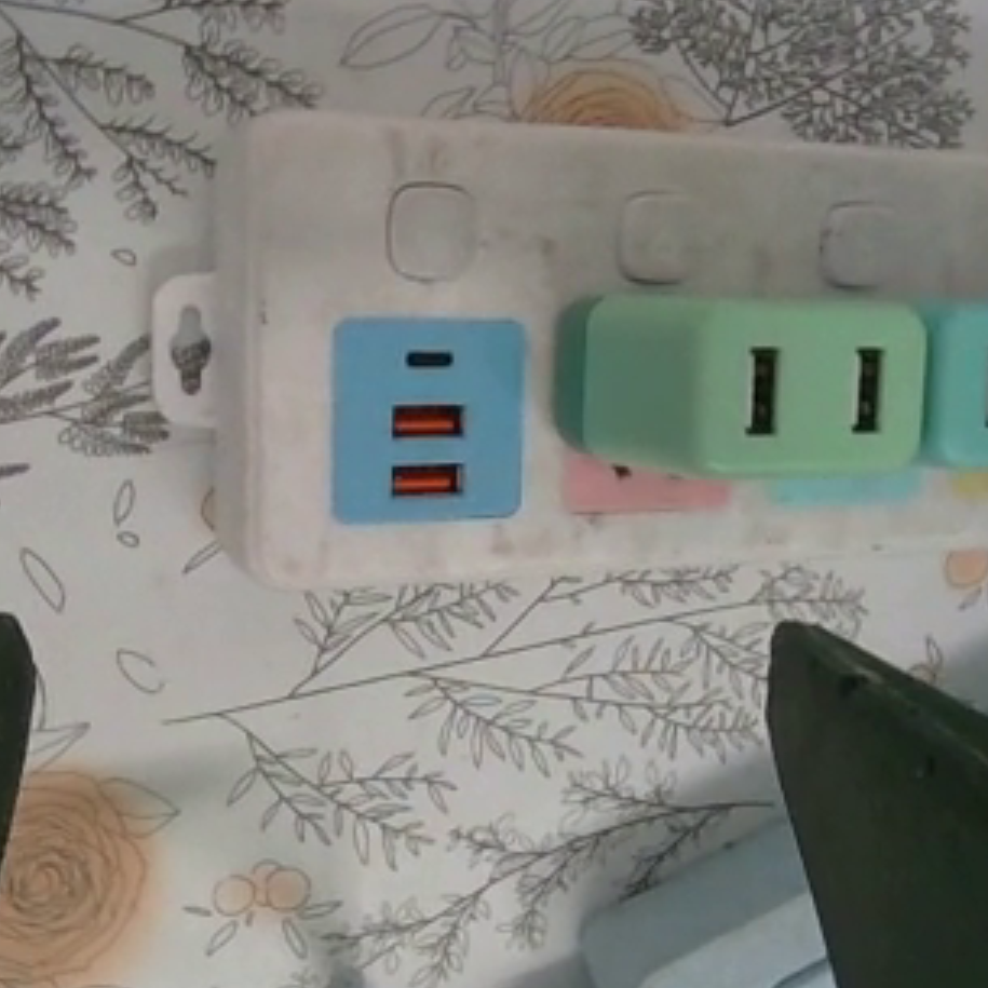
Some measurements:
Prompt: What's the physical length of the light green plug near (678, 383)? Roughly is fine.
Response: 6 centimetres

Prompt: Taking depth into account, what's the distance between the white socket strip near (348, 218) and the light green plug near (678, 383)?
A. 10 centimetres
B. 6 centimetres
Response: B.

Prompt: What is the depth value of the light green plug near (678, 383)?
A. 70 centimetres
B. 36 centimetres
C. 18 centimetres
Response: C.

